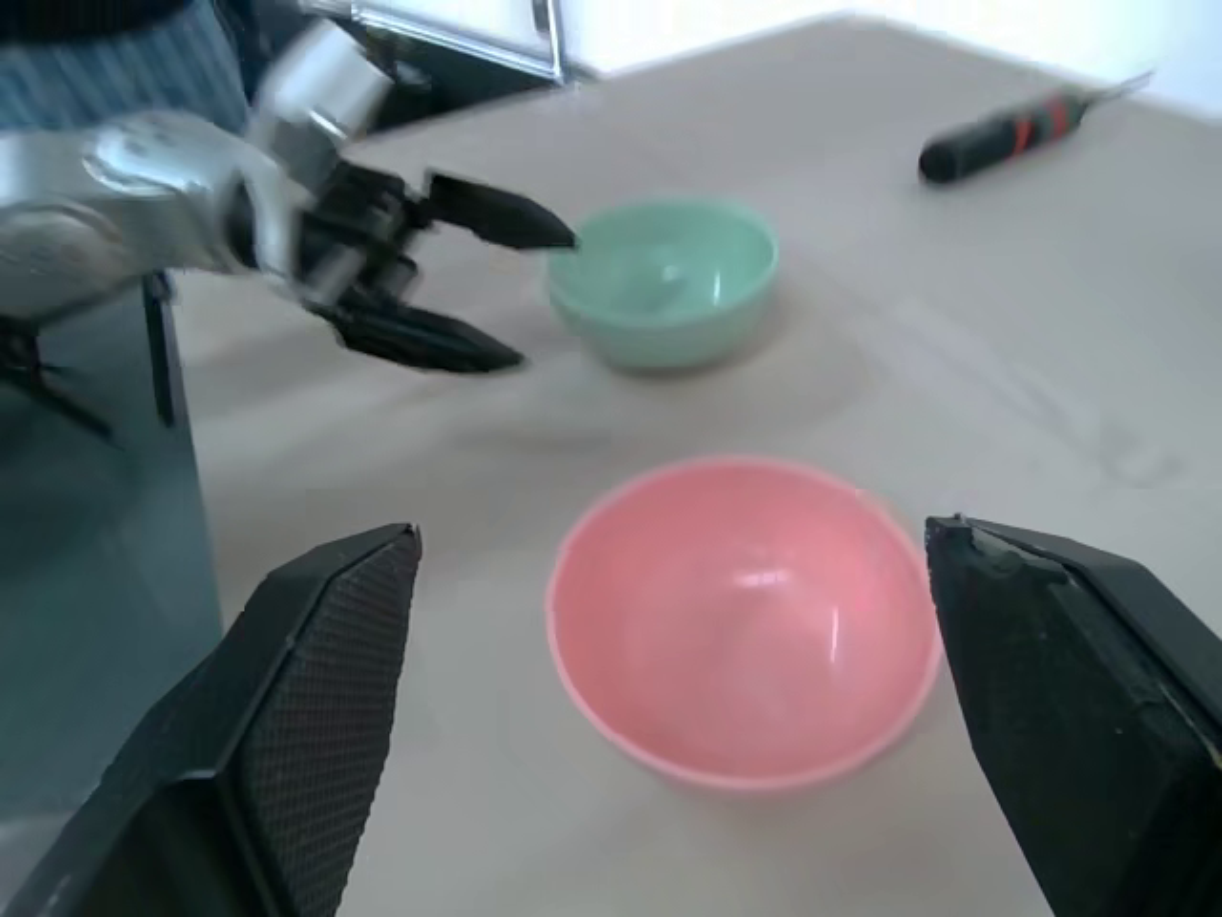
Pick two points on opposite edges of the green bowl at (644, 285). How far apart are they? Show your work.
Actual size ≈ 11.9 cm
Edges: (548, 285), (772, 285)
Apparent size = 772 - 548 = 224 px
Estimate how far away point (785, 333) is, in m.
0.43
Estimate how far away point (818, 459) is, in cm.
36.5
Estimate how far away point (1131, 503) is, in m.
0.33
